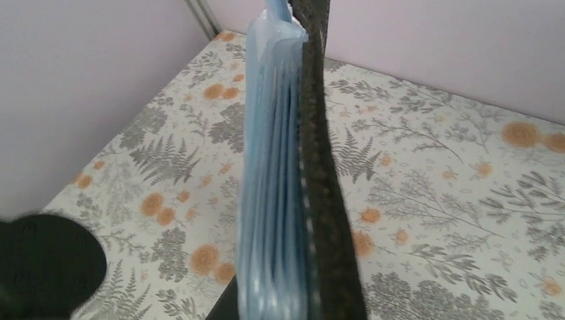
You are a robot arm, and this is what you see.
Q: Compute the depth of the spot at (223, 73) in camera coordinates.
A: 70.4cm
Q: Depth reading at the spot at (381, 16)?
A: 48.6cm
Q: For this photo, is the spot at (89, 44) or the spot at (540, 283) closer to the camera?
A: the spot at (540, 283)
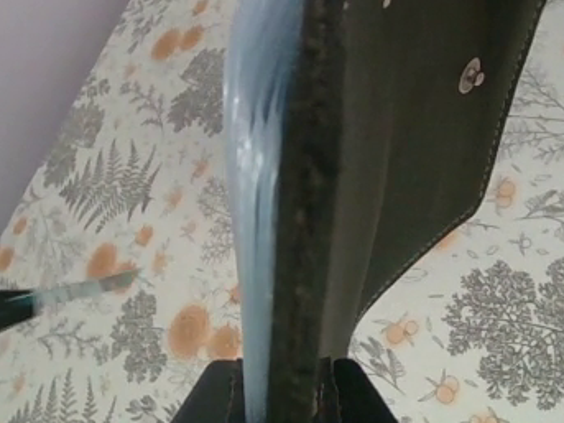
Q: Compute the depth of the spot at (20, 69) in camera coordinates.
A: 79.7cm
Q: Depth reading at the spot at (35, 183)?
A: 78.4cm
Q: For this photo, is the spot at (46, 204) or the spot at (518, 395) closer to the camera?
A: the spot at (518, 395)
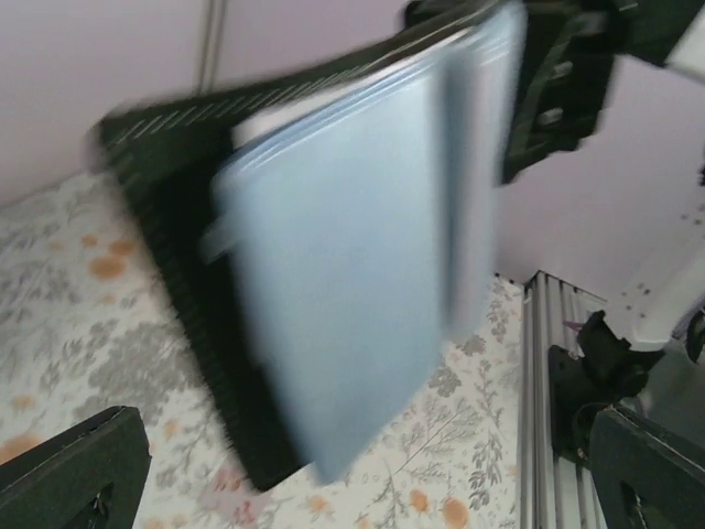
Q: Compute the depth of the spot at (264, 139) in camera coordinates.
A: 8.6cm
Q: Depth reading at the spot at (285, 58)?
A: 84.2cm
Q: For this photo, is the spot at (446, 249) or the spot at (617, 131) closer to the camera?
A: the spot at (446, 249)
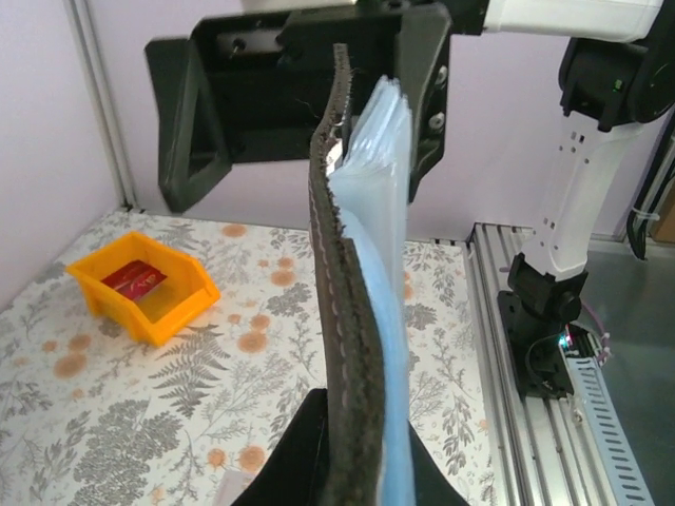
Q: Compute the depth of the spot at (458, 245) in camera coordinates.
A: 88.9cm
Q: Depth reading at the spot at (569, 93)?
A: 44.6cm
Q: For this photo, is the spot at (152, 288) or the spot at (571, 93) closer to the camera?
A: the spot at (571, 93)
